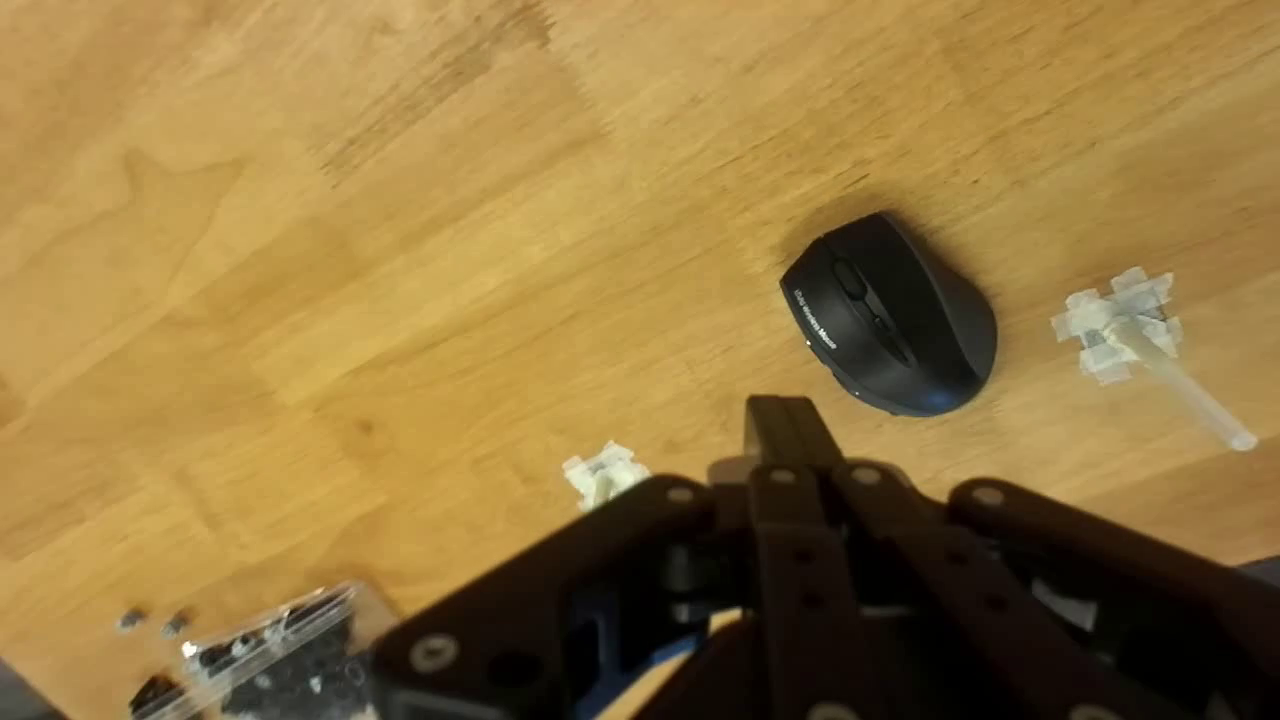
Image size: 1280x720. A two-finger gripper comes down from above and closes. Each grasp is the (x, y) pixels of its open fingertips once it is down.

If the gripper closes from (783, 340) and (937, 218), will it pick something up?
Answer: Yes

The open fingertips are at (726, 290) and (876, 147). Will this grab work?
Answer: No

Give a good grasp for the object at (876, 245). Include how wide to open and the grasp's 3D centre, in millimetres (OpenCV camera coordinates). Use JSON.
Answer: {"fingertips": [[823, 391], [956, 239]], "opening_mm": 89, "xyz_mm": [109, -20, 329]}

